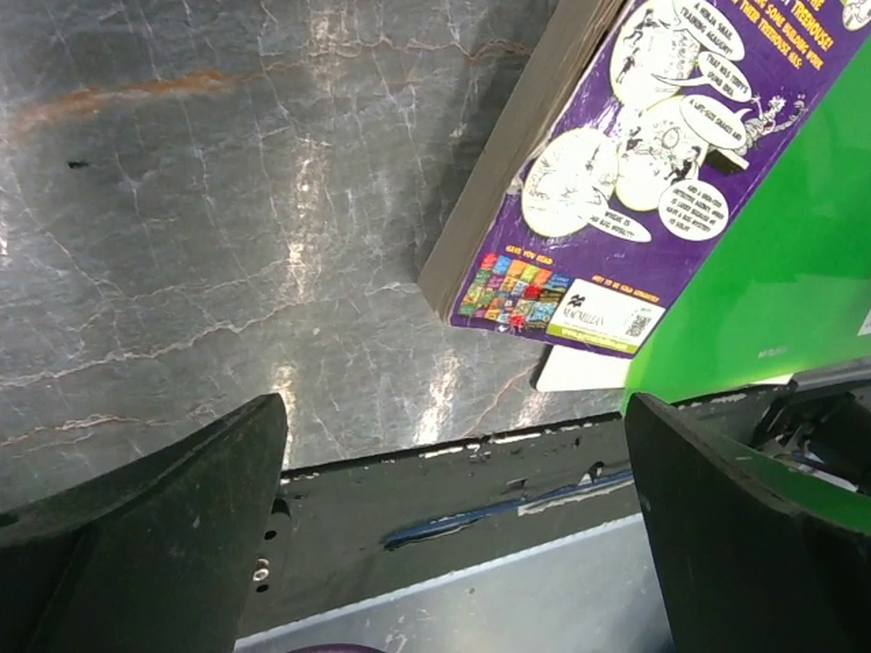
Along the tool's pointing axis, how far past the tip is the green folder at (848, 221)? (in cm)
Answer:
18.7 cm
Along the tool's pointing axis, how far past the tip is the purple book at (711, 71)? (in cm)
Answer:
13.0 cm
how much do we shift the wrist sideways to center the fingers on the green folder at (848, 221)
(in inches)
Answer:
right: 9.1 in
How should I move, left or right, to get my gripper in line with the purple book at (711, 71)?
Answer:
right
